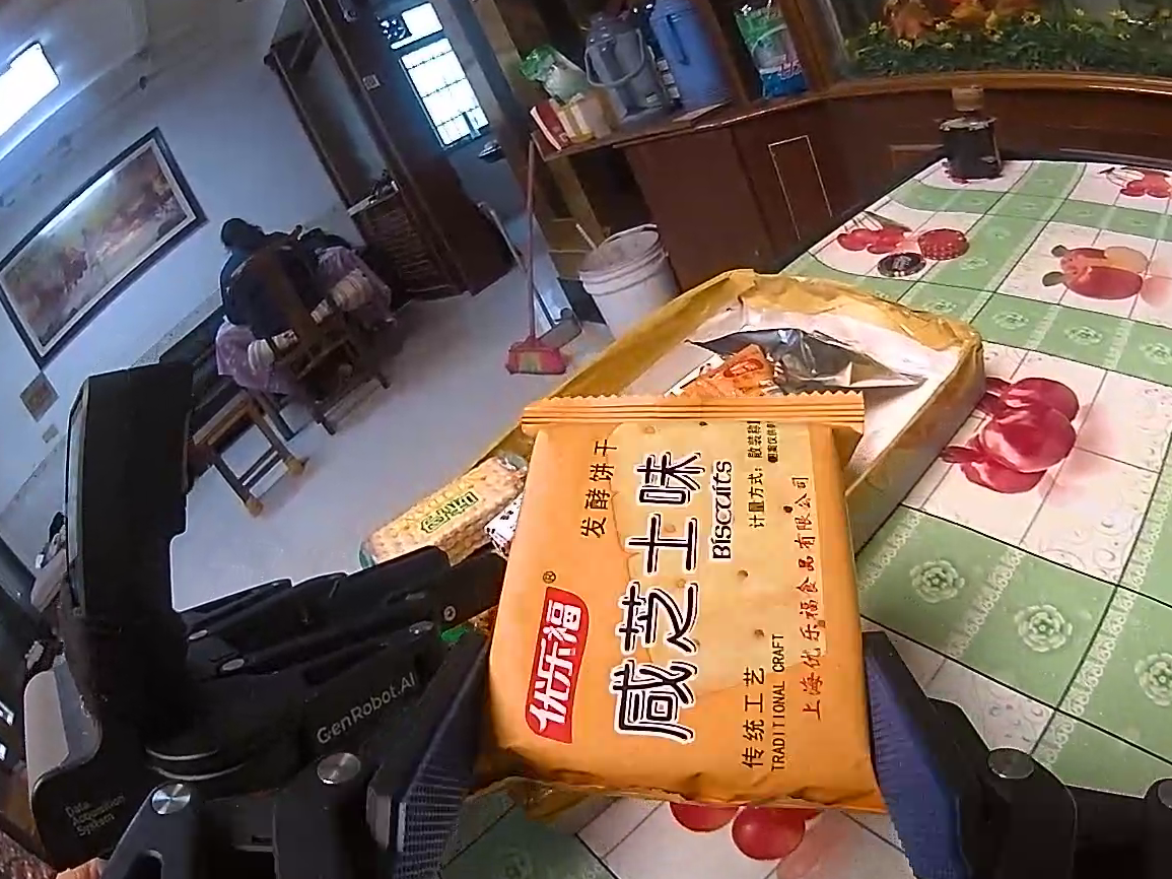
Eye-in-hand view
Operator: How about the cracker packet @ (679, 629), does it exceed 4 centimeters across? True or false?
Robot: true
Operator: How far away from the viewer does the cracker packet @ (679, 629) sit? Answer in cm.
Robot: about 10.9 centimeters
